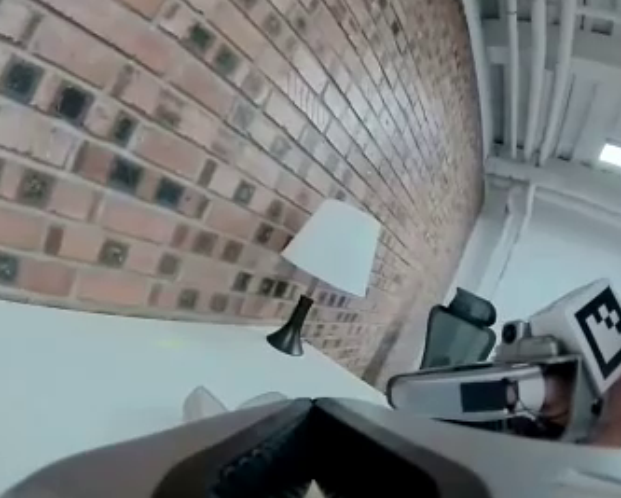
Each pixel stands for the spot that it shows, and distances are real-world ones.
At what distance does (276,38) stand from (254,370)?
0.623m

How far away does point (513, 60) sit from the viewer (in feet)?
4.002

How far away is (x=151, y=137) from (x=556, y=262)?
314.4 centimetres

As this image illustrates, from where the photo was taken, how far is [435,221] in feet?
5.202

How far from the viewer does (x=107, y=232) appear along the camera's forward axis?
1.209 feet

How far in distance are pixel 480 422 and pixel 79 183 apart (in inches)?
20.14

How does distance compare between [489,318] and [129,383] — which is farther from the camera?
[489,318]

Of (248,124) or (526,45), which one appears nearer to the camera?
(248,124)

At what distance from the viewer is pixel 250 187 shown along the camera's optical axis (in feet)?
1.801

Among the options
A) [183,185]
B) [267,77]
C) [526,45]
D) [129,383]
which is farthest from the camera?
[526,45]

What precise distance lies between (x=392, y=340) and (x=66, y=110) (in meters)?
1.929

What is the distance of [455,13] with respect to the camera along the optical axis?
3.231 feet

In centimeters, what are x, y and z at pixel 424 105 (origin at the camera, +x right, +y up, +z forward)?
(44.9, 56.6, 100.3)

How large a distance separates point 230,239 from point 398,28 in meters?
0.802

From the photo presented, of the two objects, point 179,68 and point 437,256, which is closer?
point 179,68

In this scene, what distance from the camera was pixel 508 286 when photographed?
2.378 m

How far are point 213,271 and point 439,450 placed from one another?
1.769ft

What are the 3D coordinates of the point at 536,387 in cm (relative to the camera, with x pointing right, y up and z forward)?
(15.4, -9.3, 15.0)

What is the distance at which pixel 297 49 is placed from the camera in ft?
1.653

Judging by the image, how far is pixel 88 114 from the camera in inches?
11.58

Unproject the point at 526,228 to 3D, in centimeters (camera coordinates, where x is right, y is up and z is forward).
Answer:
(210.2, 20.6, 236.4)

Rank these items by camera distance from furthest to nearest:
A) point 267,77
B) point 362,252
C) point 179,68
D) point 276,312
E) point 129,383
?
point 276,312, point 362,252, point 267,77, point 179,68, point 129,383

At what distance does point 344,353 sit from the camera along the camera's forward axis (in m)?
1.232
